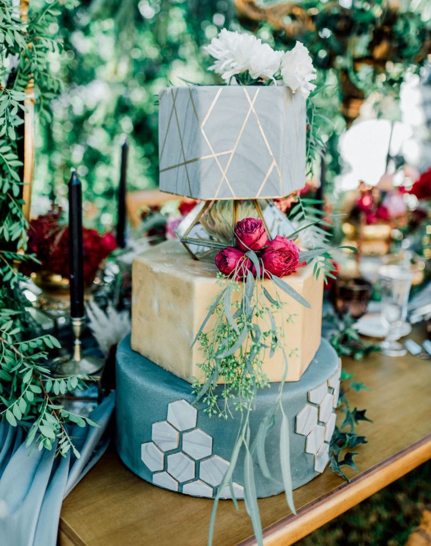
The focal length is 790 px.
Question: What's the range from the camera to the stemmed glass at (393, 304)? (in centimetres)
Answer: Approx. 141.3 centimetres.

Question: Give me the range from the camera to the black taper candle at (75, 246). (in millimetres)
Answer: Approx. 1124 millimetres.

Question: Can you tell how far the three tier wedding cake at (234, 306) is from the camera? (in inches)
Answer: Approx. 37.9 inches.

